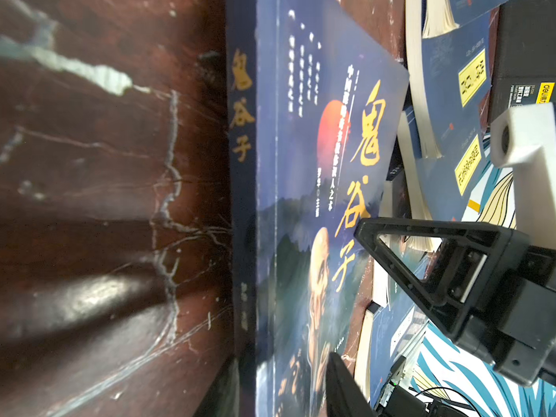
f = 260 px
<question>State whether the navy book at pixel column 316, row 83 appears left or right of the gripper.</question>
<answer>Right</answer>
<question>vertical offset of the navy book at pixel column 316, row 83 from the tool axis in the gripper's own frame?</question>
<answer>Up 8 centimeters</answer>
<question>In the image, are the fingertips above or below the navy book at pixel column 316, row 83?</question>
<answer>Below</answer>
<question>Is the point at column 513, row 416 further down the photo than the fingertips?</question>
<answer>Yes</answer>
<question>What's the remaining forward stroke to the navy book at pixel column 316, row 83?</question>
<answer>5 centimeters</answer>
